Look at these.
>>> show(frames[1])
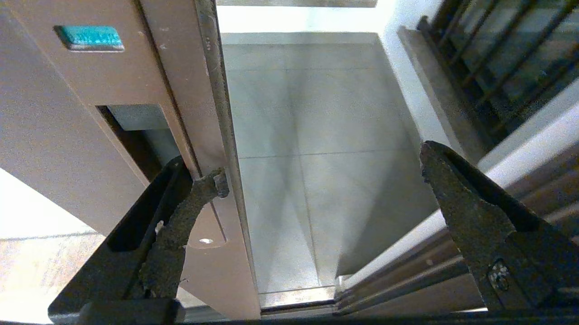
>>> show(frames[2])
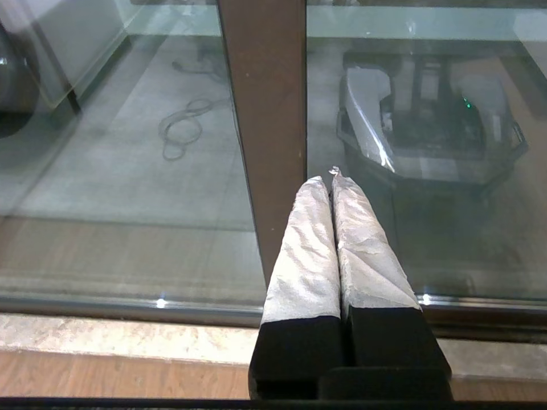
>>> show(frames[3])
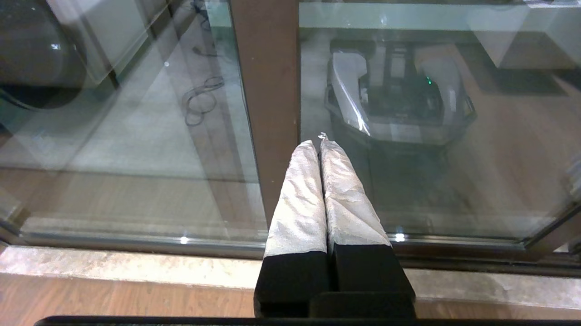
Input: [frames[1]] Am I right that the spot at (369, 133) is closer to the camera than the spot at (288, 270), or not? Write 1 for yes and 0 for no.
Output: 0
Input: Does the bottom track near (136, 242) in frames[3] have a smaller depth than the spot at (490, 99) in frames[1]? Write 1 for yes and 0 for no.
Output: 1
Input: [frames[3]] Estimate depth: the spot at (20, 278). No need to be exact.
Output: roughly 0.8 m
